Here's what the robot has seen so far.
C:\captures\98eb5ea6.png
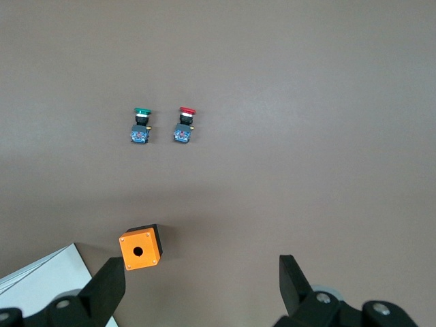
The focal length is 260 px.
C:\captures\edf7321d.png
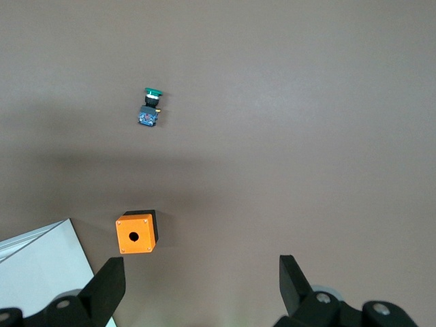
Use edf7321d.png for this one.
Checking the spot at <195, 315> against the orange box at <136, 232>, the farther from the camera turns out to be the spot at <195, 315>.
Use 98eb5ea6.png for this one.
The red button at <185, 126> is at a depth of 59.9 centimetres.
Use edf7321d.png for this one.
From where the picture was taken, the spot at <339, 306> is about 10.0 centimetres away.
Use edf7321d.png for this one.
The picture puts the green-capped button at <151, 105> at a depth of 57.2 centimetres.
